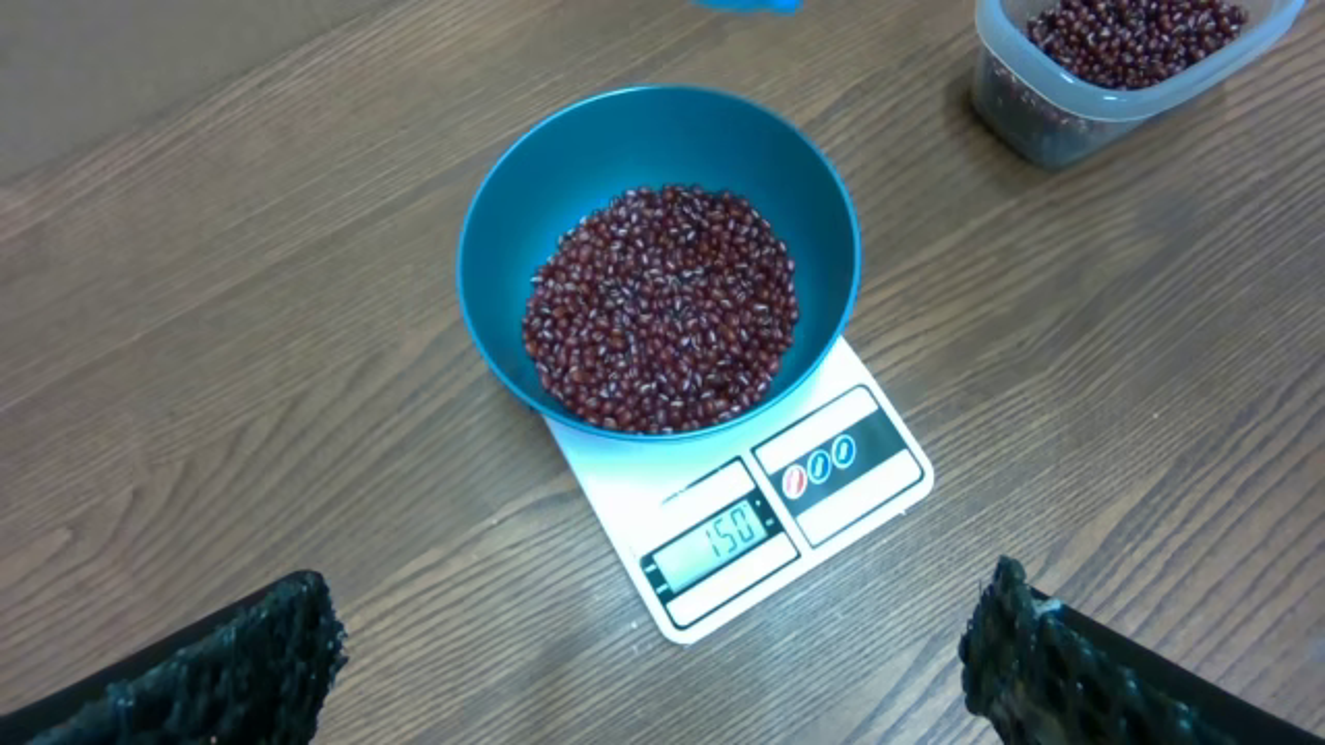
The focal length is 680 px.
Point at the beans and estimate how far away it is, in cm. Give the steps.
Pixel: (663, 309)
Endpoints: (526, 309), (798, 309)
Size in the image = 798 - 526 = 272 px
Real size ≈ 12.9 cm
Distance from the camera = focal length · real size / size in the image = 680 · 12.9 / 272 = 32.2 cm
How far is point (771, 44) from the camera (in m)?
0.45
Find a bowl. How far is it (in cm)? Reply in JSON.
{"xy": [820, 191], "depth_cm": 29.5}
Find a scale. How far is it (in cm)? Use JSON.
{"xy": [829, 487], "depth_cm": 32.4}
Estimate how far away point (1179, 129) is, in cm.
40.5
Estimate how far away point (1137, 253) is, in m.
0.38
